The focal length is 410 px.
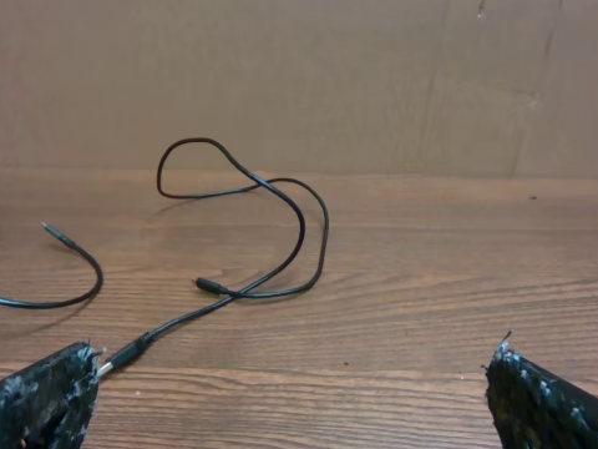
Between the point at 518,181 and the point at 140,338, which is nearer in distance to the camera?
the point at 140,338

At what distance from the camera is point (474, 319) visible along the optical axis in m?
0.35

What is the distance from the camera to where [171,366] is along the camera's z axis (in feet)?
0.99

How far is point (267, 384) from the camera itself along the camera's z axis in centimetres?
28.9

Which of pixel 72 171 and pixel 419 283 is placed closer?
pixel 419 283

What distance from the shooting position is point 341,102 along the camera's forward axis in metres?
0.57

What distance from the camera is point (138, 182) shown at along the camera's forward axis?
0.58 metres

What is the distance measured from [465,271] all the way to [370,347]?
151 millimetres

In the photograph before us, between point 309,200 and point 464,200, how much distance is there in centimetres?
20.8

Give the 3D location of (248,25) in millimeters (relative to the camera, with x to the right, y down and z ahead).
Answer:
(-66, -262, 531)

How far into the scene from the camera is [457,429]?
0.851 ft

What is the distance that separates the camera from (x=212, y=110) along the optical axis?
23.09 inches

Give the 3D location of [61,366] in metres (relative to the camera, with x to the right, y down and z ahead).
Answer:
(-0.048, 0.029, 0.082)

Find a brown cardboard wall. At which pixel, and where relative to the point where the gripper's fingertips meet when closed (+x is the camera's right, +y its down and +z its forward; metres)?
(310, 75), offset (0.017, -0.240, 0.463)

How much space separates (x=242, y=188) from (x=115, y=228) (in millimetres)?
174

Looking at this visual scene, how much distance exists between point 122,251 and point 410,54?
0.44 metres

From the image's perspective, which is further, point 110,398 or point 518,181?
point 518,181

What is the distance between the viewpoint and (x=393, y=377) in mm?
295
